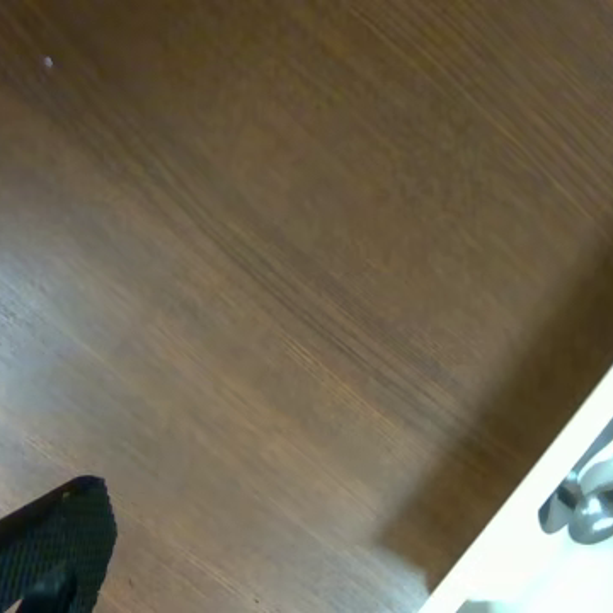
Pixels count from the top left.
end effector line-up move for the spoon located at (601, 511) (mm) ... right: 145, down: 202
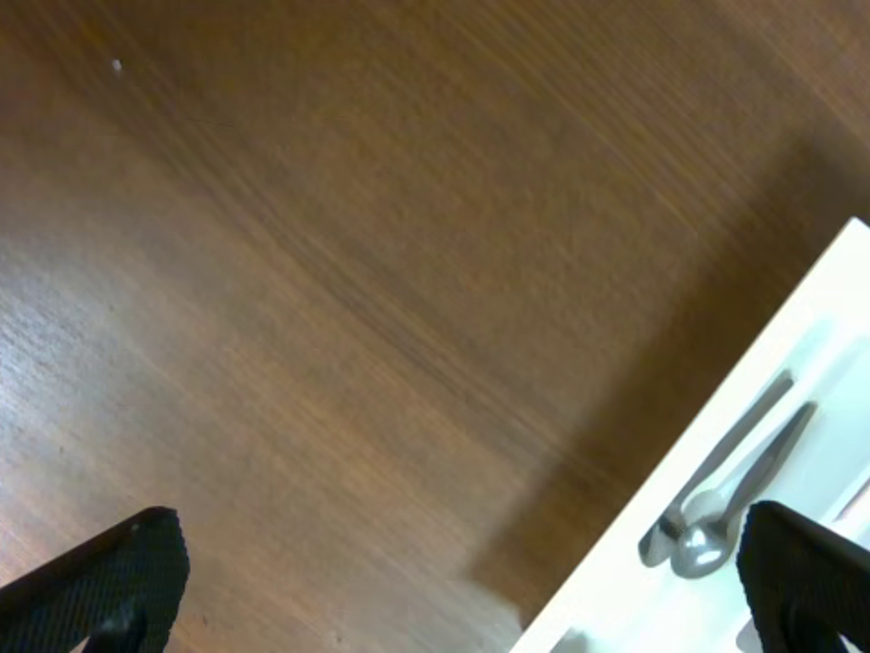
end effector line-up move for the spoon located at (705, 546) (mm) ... right: 145, down: 203
